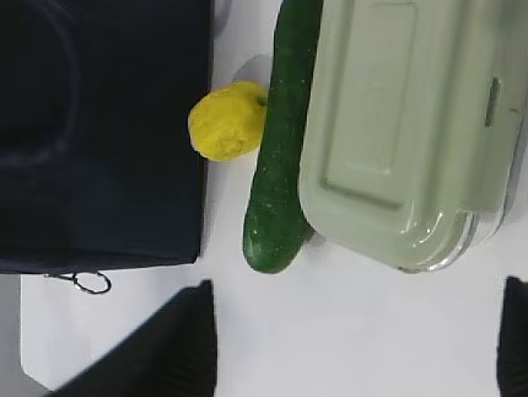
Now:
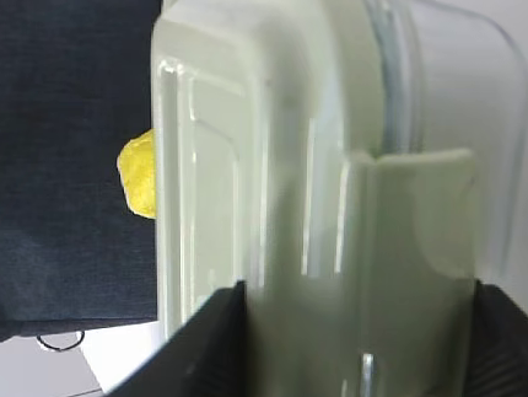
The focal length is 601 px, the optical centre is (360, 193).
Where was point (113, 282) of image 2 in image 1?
[160, 222]
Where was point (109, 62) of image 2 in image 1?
[176, 51]
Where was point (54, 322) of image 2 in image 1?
[109, 254]
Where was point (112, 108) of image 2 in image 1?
[174, 85]
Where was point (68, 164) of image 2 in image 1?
[141, 121]
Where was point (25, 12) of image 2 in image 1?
[123, 8]
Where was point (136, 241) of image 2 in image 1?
[180, 190]
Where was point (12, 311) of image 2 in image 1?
[80, 240]
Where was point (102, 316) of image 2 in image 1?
[146, 253]
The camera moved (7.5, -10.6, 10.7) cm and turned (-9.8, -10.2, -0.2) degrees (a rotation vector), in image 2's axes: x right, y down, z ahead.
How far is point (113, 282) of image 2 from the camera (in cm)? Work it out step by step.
Same point in image 1: (160, 222)
Lens distortion: small
Corrected for the turn = (160, 222) rotated by (9.8, 10.2, 0.2) degrees = (273, 119)
Disparity in y = 119 − 282 = -163 px
Pixels from centre = 119 − 193 = -74 px
Depth = (focal length × move down − pixels from centre × move ahead) ÷ disparity = (601 × (-10.6) − (-74) × 10.7) ÷ (-163) = (-6370.6 − (-791.8)) ÷ (-163) = -5578.8 ÷ (-163) = 34.2 cm
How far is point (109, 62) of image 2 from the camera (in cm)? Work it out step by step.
Same point in image 1: (176, 51)
Lens distortion: small
Corrected for the turn = (176, 51) rotated by (9.8, 10.2, 0.2) degrees = (282, -56)
Disparity in x = 282 − 109 = 173 px
Pixels from centre = 282 − 360 = -78 px
Depth = (focal length × move right − pixels from centre × move ahead) ÷ disparity = (601 × 7.5 − (-78) × 10.7) ÷ 173 = (4507.5 − (-834.6)) ÷ 173 = 5342.1 ÷ 173 = 30.9 cm
